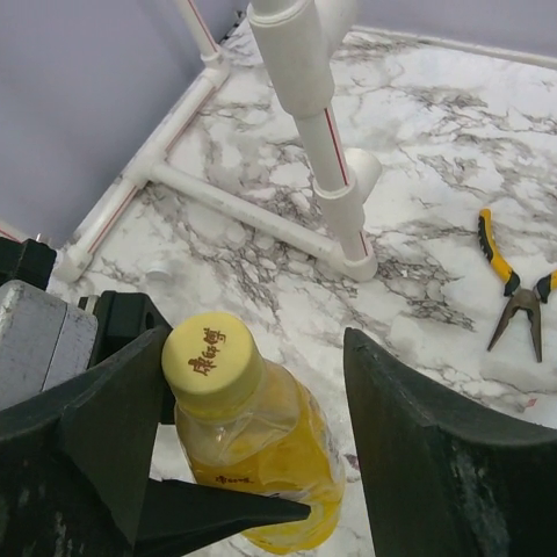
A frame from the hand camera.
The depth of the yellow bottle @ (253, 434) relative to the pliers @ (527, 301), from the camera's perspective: closer.
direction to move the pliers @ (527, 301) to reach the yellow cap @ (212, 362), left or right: left
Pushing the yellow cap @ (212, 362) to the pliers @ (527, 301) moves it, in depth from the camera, farther
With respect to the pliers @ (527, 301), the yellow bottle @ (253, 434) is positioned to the left in the frame.
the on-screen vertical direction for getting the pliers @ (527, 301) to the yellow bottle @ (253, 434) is down
